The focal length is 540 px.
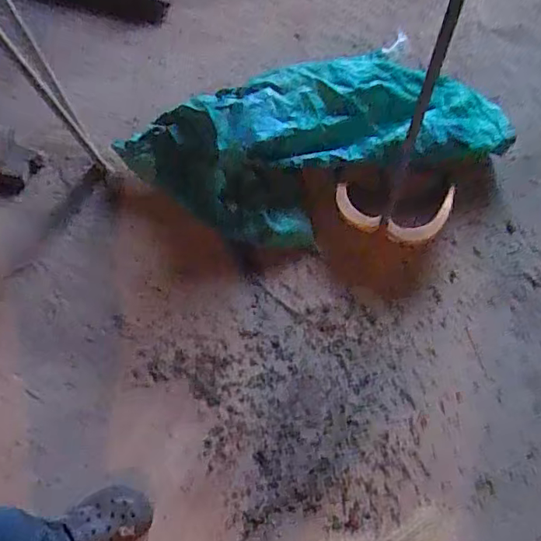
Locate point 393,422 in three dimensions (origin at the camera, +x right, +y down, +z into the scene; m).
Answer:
(0.240, 0.296, 1.052)

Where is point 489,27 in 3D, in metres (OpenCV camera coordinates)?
(0.528, -0.586, 1.301)

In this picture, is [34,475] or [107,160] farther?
[107,160]

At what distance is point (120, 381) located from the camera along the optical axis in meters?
1.117

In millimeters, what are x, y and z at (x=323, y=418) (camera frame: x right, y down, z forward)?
(105, 292, 1065)

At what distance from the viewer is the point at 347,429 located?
105.4 centimetres

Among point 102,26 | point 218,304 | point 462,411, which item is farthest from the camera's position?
point 102,26

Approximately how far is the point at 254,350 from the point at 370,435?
284 mm

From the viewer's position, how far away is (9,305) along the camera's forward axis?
1.210 metres

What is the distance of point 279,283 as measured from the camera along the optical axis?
116.9 cm

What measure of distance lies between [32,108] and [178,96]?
36.5 centimetres

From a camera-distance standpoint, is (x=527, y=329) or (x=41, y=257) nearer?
(x=527, y=329)

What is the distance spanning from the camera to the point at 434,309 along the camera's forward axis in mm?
1117

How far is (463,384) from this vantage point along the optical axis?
107.0 cm

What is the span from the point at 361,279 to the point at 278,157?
1.018ft

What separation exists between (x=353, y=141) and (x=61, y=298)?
0.724 metres

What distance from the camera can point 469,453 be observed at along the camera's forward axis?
3.332 ft

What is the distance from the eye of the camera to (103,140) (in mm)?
1298

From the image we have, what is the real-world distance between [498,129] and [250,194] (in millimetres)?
543

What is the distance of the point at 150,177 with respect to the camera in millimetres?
1235

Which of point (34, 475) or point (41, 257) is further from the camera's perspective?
point (41, 257)

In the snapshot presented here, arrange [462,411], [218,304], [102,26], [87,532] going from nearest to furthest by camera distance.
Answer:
[87,532]
[462,411]
[218,304]
[102,26]

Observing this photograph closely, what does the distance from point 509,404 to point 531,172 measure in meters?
0.501
